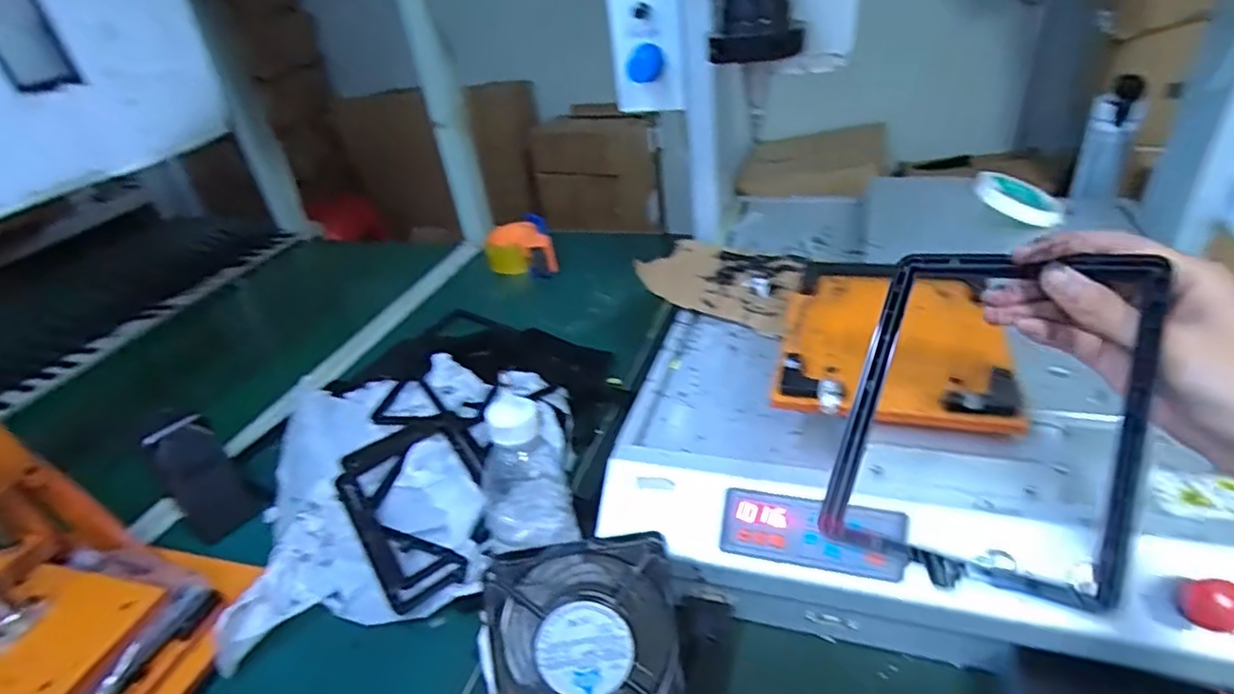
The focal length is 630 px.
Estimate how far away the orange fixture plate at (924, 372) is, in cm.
47.4
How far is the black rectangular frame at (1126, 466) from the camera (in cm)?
29.6
